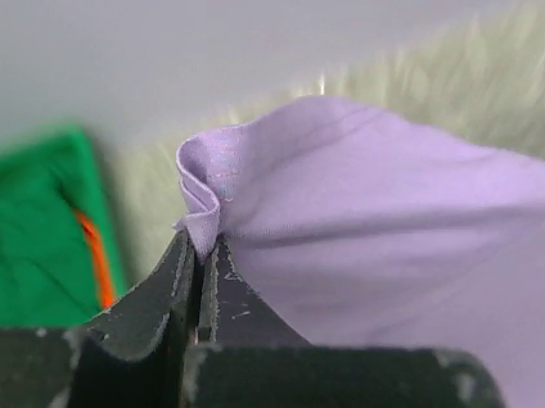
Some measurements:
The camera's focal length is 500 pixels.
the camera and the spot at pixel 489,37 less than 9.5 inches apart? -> No.
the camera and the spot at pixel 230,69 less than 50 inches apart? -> Yes.
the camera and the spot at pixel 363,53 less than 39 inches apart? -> Yes.
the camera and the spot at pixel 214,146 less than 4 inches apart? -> No.
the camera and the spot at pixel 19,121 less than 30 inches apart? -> Yes.
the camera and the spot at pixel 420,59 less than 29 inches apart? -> Yes.
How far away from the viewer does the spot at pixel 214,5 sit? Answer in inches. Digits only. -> 16.2
